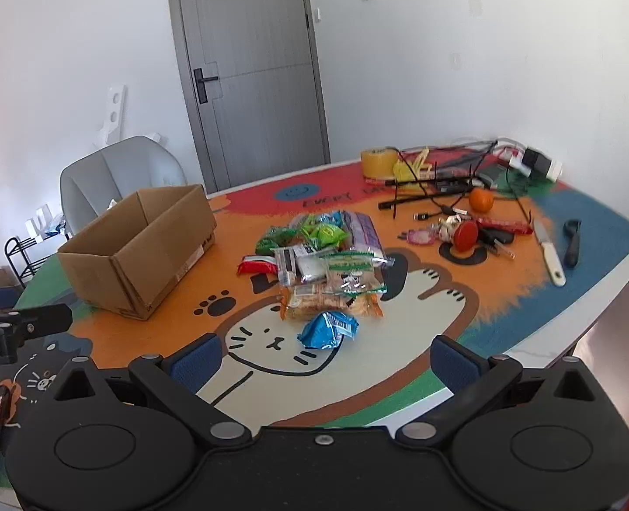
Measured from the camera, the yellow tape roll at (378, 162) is six hundred fifty millimetres away.
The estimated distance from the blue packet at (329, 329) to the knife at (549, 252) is three hundred twenty-five millimetres.
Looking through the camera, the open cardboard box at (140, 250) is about three hundred fifty-two millimetres away.
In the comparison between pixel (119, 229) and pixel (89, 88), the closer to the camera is pixel (119, 229).
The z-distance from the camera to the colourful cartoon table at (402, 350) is two hundred eighty-eight millimetres.
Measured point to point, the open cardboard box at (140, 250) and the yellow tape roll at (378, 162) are four hundred eighty-nine millimetres apart.
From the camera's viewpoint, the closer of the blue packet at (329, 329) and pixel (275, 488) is pixel (275, 488).
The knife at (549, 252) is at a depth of three hundred sixty-six millimetres.
